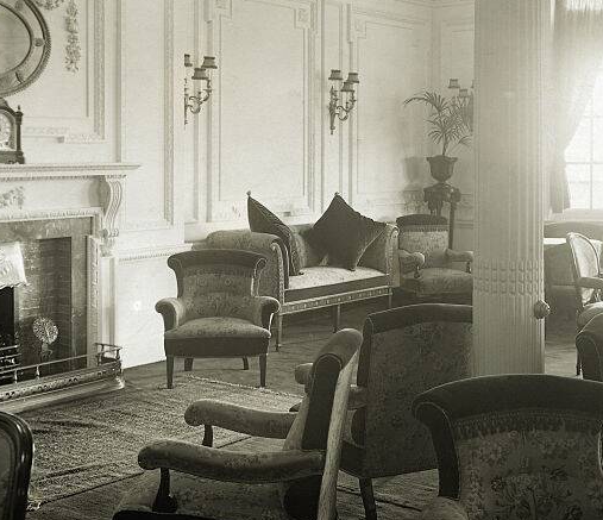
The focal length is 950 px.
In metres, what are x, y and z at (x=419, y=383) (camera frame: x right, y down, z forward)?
(0.52, 0.53, 4.22)

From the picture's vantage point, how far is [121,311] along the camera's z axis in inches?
286

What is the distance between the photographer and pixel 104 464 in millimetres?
4961

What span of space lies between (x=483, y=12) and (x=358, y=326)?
4938 mm

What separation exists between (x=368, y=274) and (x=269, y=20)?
2.49 metres

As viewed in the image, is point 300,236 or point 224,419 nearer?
point 224,419

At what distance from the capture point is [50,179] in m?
6.54

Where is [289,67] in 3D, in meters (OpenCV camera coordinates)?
(-0.11, -1.82, 8.85)

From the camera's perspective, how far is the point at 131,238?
23.9 feet

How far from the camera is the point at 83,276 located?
6826 mm

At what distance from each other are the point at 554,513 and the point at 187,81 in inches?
223

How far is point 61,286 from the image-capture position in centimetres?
681

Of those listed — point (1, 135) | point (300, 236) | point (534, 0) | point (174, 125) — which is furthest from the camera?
point (300, 236)

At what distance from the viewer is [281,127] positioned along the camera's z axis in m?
8.81

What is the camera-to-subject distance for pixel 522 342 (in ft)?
12.7

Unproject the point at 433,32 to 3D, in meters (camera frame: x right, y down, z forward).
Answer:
(1.54, -2.64, 10.82)

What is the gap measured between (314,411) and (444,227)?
6.18 metres

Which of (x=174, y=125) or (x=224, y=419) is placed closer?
(x=224, y=419)

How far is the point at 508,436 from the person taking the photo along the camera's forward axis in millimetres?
3028

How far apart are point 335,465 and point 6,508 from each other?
57.4 inches

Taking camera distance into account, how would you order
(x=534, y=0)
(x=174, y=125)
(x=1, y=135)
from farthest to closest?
(x=174, y=125)
(x=1, y=135)
(x=534, y=0)

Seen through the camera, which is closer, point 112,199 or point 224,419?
point 224,419

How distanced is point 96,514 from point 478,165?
7.32ft
